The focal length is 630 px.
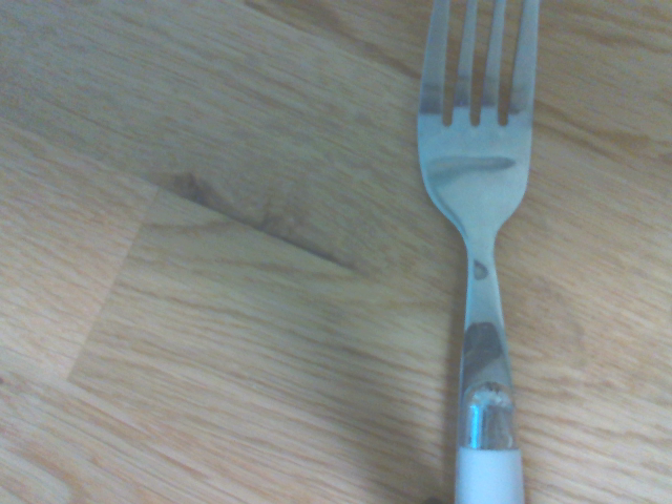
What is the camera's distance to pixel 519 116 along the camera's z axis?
152 mm

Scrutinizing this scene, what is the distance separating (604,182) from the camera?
0.494ft

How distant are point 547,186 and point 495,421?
56 mm

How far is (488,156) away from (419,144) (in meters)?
0.016

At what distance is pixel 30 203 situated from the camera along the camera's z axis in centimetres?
15.1

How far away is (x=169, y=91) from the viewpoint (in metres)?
0.153

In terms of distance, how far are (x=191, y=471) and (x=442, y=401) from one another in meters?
0.059

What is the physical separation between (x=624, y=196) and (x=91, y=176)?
0.125 meters

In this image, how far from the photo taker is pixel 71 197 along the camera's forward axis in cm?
15.1

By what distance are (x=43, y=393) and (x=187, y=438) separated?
0.034 m

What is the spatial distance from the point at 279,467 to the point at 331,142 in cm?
7.6

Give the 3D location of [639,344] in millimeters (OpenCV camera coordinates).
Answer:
(69, 23, 147)

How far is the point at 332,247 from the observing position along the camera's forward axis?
150 mm

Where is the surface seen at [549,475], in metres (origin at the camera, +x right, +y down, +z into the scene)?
(0.048, 0.052, 0.145)

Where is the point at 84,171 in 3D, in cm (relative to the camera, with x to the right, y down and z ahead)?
(-6.0, -1.8, 15.2)

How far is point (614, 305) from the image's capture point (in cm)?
14.8

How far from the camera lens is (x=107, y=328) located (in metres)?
0.148

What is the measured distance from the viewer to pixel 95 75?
0.505ft
